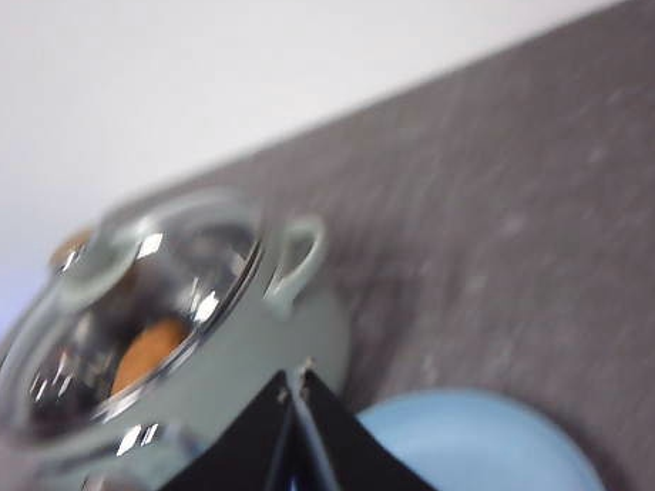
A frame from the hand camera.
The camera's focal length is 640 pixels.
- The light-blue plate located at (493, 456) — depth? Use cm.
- Around 36.4 cm.
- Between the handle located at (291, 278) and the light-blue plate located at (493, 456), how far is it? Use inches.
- It comes to 6.1 in.
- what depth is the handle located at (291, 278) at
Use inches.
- 15.5 in, roughly.
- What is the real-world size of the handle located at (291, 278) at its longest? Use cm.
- Roughly 7.4 cm at its longest.
